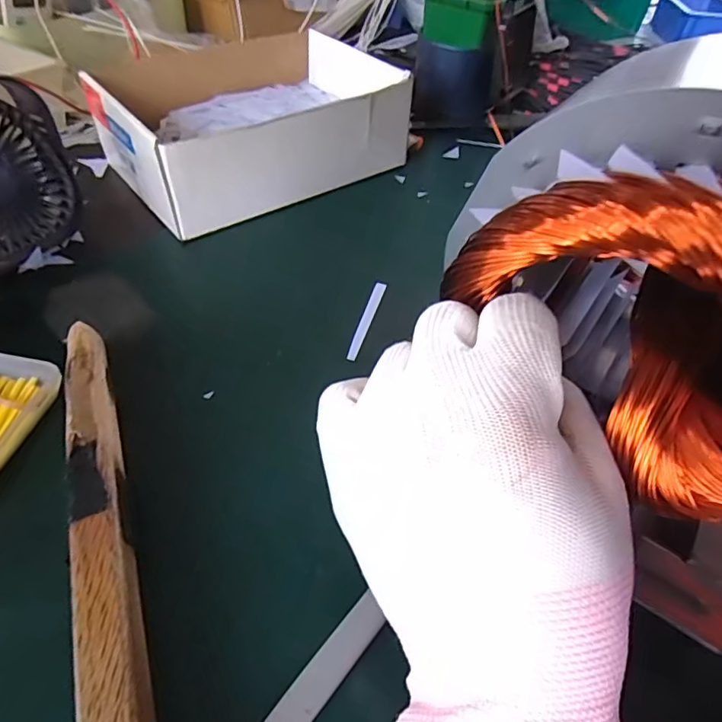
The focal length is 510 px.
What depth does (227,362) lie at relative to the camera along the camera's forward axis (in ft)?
1.078

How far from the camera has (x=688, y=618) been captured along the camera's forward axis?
0.207 metres

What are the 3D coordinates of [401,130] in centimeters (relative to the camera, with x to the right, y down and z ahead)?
(3.9, -22.2, 49.2)

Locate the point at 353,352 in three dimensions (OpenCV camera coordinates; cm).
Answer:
(-0.5, -0.6, 33.9)

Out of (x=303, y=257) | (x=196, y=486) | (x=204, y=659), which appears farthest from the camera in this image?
(x=303, y=257)

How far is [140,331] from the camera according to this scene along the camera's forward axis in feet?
1.121

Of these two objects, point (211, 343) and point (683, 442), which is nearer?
point (683, 442)

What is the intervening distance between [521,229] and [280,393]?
7.82 inches

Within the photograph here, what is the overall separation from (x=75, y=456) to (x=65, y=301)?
0.158 metres

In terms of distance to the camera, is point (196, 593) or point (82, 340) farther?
point (82, 340)

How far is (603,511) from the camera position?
0.140 m

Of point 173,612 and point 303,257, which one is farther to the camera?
point 303,257

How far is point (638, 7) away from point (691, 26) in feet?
0.285

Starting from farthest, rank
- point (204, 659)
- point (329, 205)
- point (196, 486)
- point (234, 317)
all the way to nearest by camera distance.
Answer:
point (329, 205) → point (234, 317) → point (196, 486) → point (204, 659)

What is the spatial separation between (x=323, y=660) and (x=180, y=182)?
0.323 m

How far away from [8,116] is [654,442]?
44.4 cm

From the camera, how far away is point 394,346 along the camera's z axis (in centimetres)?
18.4

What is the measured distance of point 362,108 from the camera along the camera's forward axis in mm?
425

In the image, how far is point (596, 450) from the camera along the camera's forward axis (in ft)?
0.523

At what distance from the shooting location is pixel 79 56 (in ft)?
1.920

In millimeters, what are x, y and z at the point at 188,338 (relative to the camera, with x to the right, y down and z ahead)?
(-115, -15, 340)

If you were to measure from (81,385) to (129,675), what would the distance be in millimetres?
148

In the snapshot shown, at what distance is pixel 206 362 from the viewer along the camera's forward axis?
1.073ft
